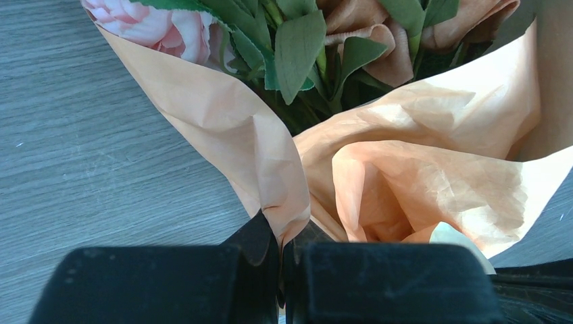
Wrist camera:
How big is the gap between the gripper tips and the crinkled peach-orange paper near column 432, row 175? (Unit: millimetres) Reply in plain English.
Distance from the fingertips to the crinkled peach-orange paper near column 432, row 175: 76 millimetres.
